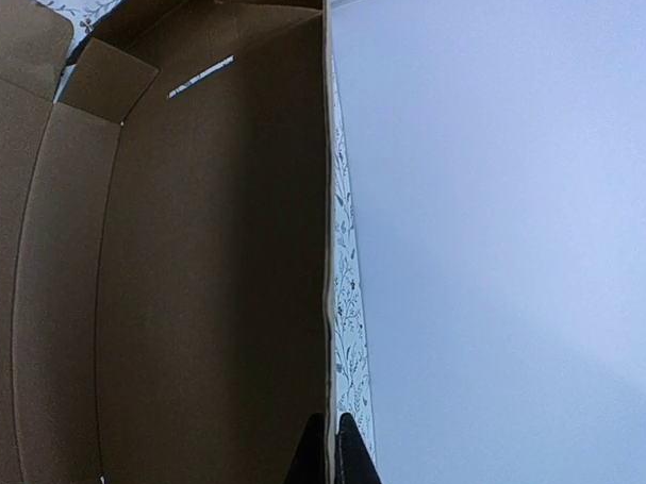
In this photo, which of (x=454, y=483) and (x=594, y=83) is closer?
(x=594, y=83)

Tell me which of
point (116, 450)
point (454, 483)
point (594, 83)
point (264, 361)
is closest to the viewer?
point (264, 361)

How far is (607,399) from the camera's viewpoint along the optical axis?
0.451 m

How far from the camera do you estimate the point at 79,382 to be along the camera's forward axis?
177 millimetres

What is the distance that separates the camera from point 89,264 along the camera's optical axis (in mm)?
194

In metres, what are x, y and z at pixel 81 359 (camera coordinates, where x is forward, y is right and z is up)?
(0.181, -0.148, -0.072)

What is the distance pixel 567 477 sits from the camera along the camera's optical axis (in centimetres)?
46.2

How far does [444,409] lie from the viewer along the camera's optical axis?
0.584 metres

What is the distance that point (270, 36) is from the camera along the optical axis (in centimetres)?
16.7

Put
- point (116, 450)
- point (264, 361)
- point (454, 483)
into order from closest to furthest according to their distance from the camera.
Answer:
1. point (264, 361)
2. point (116, 450)
3. point (454, 483)

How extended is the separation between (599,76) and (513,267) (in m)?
0.399

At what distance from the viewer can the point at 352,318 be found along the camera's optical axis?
61.3 cm

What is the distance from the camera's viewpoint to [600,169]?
48.4 cm

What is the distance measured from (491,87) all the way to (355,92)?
0.270m

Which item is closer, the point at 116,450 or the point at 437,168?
the point at 116,450

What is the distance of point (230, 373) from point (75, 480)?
6.09 inches

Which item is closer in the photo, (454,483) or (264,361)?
(264,361)

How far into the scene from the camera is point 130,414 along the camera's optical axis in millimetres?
166

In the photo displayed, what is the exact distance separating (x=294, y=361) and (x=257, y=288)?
0.111ft

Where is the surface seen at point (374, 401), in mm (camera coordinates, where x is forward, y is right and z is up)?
(643, 97, -305)

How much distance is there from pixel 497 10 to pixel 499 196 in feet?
1.280

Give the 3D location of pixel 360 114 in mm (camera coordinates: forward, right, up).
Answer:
(690, 74, 254)

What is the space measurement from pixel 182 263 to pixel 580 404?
0.656m
